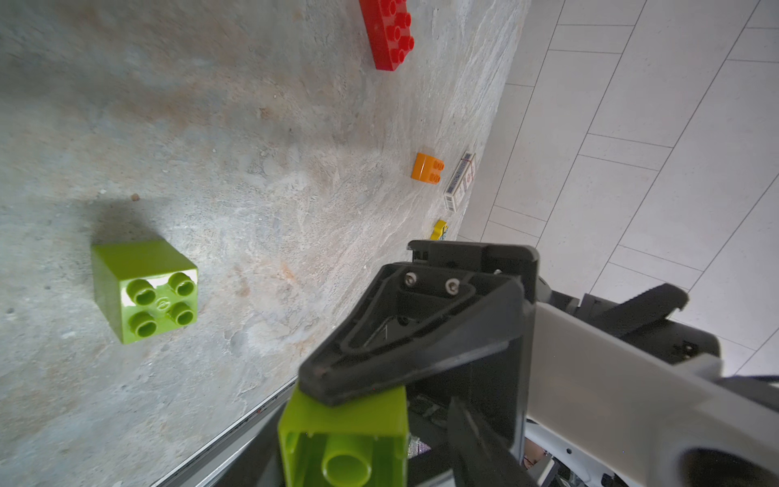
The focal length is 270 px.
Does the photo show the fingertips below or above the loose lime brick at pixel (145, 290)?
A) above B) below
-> B)
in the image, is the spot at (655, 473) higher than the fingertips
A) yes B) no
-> B)
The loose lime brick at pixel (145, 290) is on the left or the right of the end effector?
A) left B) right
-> A)
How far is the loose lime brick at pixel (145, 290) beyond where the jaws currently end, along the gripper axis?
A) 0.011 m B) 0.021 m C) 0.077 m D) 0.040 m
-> D)
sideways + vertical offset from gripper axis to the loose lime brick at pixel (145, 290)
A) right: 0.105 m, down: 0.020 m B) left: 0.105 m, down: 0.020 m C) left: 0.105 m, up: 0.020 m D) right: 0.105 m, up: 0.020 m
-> C)
